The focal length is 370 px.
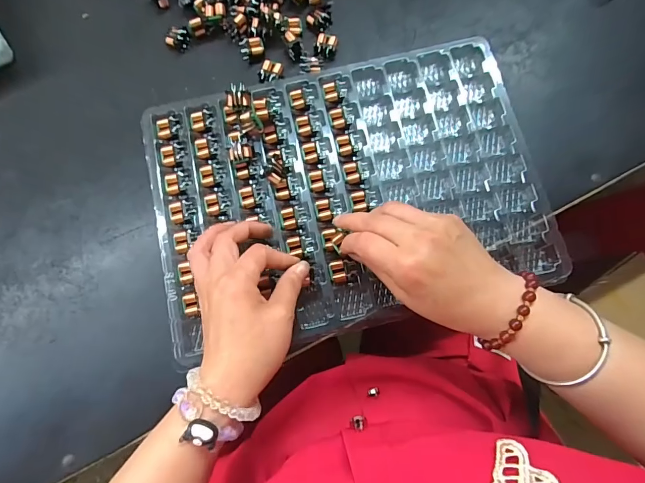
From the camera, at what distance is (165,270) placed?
0.321 metres

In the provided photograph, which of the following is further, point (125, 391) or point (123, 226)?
point (123, 226)

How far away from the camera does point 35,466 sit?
0.308 meters

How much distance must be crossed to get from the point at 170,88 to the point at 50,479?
35.8 centimetres

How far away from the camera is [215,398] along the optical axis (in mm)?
238

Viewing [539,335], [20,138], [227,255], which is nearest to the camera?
[539,335]

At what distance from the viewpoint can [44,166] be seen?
363mm

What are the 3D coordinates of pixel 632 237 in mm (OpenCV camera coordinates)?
(639, -8, 771)

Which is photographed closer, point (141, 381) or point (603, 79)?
point (141, 381)

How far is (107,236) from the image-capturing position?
0.346 m

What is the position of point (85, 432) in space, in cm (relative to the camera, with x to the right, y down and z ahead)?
(-19.6, 15.8, 30.9)

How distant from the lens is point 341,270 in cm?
32.2

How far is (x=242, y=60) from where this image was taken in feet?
1.244

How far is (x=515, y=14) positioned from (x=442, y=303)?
1.086ft

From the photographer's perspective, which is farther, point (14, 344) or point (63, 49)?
point (63, 49)

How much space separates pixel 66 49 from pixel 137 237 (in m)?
0.226

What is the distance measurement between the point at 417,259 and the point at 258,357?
0.124m

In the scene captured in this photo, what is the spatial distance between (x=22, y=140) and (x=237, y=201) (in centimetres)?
22.9

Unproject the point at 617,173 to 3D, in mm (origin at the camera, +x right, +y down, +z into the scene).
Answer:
(273, -63, 346)

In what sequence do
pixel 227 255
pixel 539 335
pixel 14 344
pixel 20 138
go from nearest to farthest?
pixel 539 335 < pixel 227 255 < pixel 14 344 < pixel 20 138

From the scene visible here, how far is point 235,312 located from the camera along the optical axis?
0.823 feet

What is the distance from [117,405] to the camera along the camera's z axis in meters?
0.308

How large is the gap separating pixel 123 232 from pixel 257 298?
0.169 m
